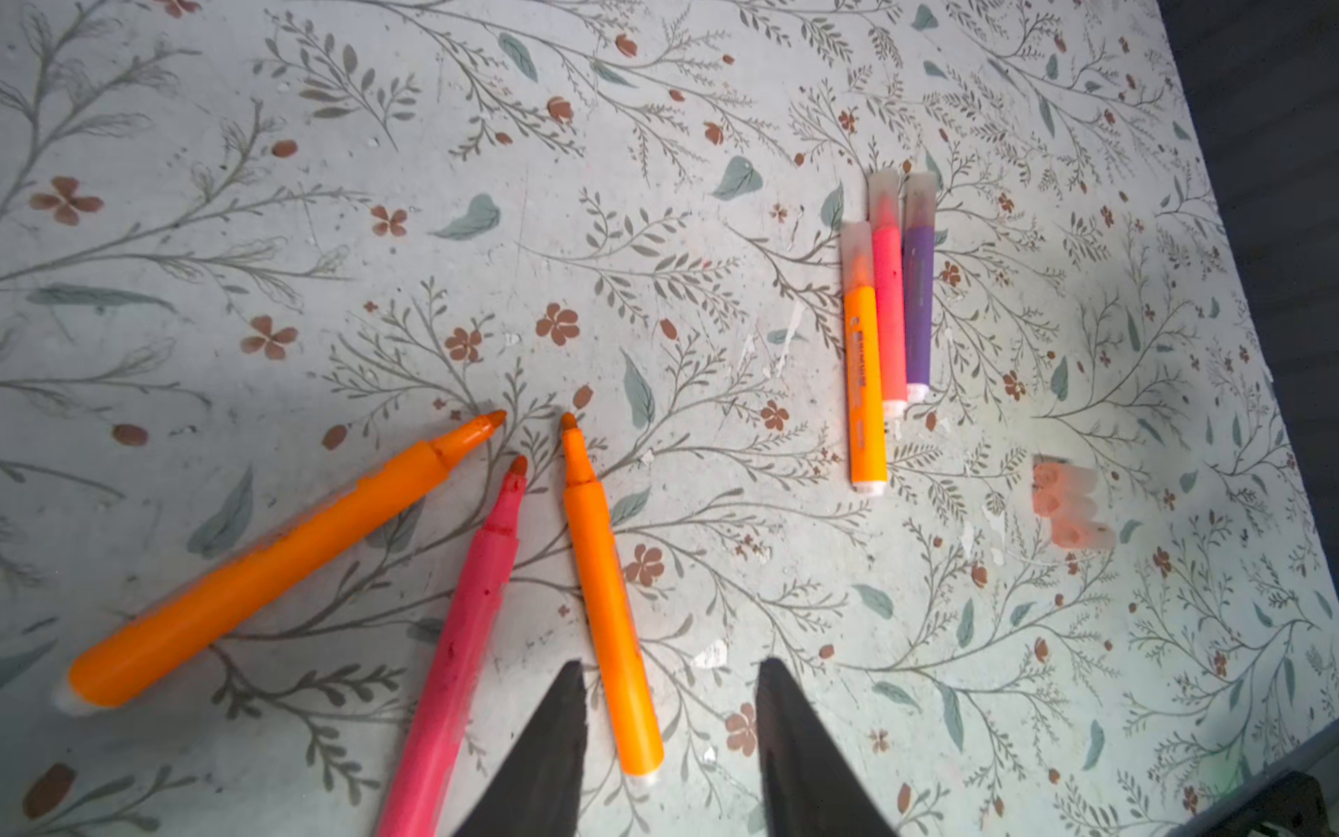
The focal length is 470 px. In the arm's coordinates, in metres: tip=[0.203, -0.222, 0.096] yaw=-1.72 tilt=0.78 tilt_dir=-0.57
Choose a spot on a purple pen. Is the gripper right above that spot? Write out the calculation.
Purple pen: pixel (923, 187)
Spot straight below the gripper: (576, 623)
Gap right in the image ≈ 0.191 m
Gap up in the image ≈ 0.214 m
Image right, in the arm's axes = (cos(yaw), sin(yaw)) = (cos(-1.72), sin(-1.72)) = (-0.149, -0.989)
Image up, in the arm's axes = (-sin(yaw), cos(yaw)) = (0.989, -0.149)
Move = gap right × image right + gap up × image up = 0.191 × (-0.149, -0.989) + 0.214 × (0.989, -0.149) = (0.183, -0.221) m
Target = tip + move = (0.203, -0.222) + (0.183, -0.221) = (0.386, -0.443) m
Distance to move = √(0.183² + (-0.221)²) = 0.287 m
Lined up (within 0.02 m)? 0.287 ≥ 0.02, so no
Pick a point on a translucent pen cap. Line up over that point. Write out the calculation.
Translucent pen cap: pixel (858, 248)
Spot straight below the gripper: (576, 623)
Gap right in the image ≈ 0.139 m
Gap up in the image ≈ 0.165 m
Image right, in the arm's axes = (cos(yaw), sin(yaw)) = (cos(-1.72), sin(-1.72)) = (-0.149, -0.989)
Image up, in the arm's axes = (-sin(yaw), cos(yaw)) = (0.989, -0.149)
Move = gap right × image right + gap up × image up = 0.139 × (-0.149, -0.989) + 0.165 × (0.989, -0.149) = (0.142, -0.162) m
Target = tip + move = (0.203, -0.222) + (0.142, -0.162) = (0.345, -0.384) m
Distance to move = √(0.142² + (-0.162)²) = 0.215 m
Lined up before the move (within 0.02 m)? 0.215 ≥ 0.02, so no
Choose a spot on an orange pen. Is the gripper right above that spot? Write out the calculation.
Orange pen: pixel (174, 632)
Spot straight below the gripper: (576, 623)
Gap right in the image ≈ -0.107 m
Gap up in the image ≈ 0.007 m
Image right, in the arm's axes = (cos(yaw), sin(yaw)) = (cos(-1.72), sin(-1.72)) = (-0.149, -0.989)
Image up, in the arm's axes = (-sin(yaw), cos(yaw)) = (0.989, -0.149)
Move = gap right × image right + gap up × image up = -0.107 × (-0.149, -0.989) + 0.007 × (0.989, -0.149) = (0.023, 0.105) m
Target = tip + move = (0.203, -0.222) + (0.023, 0.105) = (0.226, -0.117) m
Distance to move = √(0.023² + 0.105²) = 0.107 m
Lined up (within 0.02 m)? 0.107 ≥ 0.02, so no
